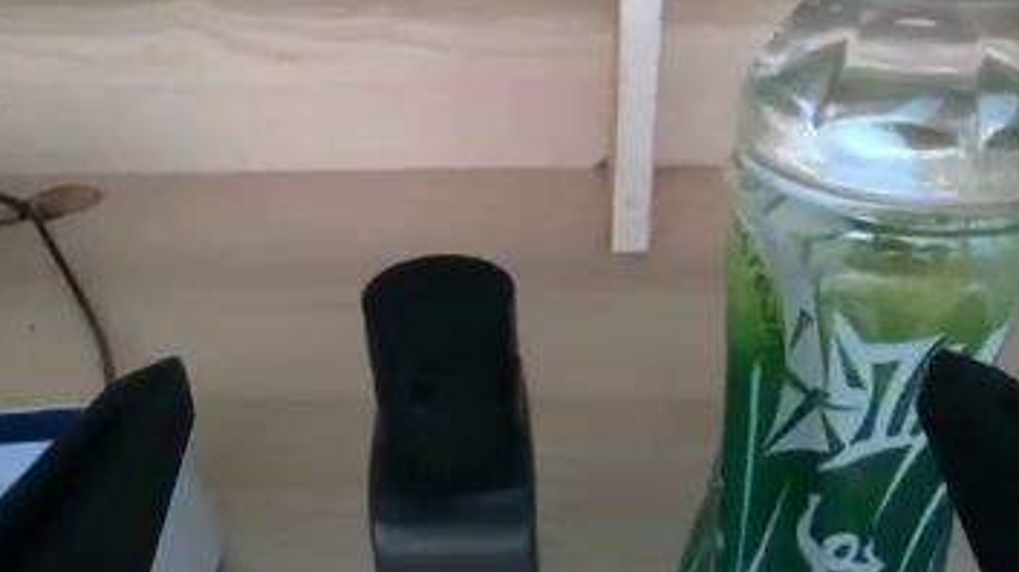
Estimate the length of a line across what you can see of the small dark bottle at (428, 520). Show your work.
Real span ≈ 3.3 cm
Opposite edges: (370, 523), (534, 516)
Apparent span = sqrt((534 - 370)^2 + (523 - 516)^2) = 164 px
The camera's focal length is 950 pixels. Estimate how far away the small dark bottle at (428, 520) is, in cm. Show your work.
Distance from the camera = focal length * real span / apparent span = 950 * 3.3 / 164 = 19.1 cm
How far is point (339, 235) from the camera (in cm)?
52.4
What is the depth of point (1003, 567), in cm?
10.3
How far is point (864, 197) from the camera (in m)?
0.171
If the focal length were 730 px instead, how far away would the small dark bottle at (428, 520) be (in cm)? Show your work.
Distance from the camera = focal length * real span / apparent span = 730 * 3.3 / 164 = 14.7 cm
